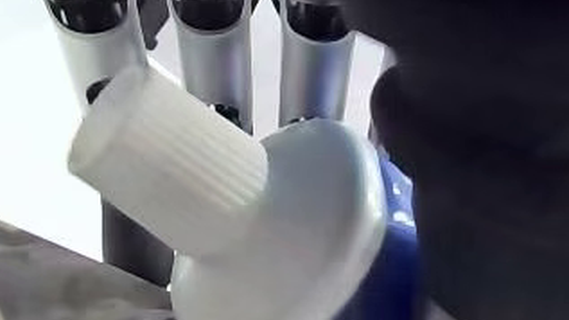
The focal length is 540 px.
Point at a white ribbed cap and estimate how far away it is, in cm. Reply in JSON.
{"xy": [178, 168], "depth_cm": 8.4}
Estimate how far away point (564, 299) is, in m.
0.072
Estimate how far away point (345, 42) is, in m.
0.140
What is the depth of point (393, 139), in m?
0.062
